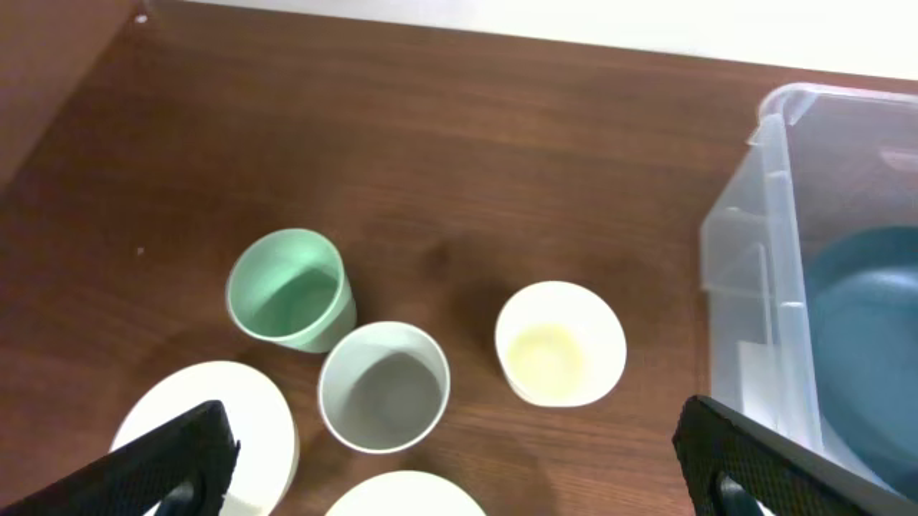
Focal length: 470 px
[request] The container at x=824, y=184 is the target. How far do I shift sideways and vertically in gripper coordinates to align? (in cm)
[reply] right 27.3 cm, down 2.9 cm
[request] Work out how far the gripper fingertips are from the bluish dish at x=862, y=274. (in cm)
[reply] 40.5 cm
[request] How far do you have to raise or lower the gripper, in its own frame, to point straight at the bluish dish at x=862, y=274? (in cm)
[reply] down 9.4 cm
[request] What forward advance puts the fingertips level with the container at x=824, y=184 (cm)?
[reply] 26.7 cm
